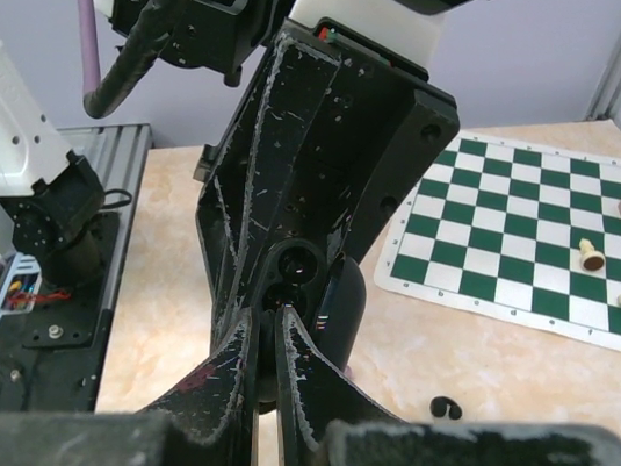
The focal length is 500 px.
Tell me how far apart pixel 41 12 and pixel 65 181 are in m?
0.331

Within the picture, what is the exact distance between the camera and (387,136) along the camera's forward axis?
0.641 feet

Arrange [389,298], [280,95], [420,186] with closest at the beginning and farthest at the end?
[280,95]
[389,298]
[420,186]

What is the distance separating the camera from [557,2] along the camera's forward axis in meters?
0.726

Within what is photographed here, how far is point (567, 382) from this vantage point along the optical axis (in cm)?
47.1

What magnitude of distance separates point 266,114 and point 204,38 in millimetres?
110

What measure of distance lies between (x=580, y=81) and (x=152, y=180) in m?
0.679

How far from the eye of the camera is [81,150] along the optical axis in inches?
28.69

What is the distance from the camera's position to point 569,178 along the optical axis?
688 millimetres

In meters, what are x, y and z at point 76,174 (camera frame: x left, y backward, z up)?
(0.223, -0.467, 0.055)

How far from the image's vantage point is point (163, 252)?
0.585 metres

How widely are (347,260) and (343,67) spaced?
7.1 cm

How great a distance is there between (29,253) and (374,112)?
0.417 metres

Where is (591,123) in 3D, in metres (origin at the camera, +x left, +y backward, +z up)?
(-0.426, -0.787, 0.165)

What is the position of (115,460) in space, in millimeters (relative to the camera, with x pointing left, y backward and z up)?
(13, -31, -15)

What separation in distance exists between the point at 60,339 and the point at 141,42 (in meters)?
0.440

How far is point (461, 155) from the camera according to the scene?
2.369ft

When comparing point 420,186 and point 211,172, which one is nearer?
point 211,172

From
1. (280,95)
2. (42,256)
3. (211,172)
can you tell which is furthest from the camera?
(42,256)

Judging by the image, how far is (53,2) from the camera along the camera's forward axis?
0.640 m

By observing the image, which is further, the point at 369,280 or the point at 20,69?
the point at 20,69

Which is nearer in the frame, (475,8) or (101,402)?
(101,402)

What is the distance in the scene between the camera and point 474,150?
2.399 ft
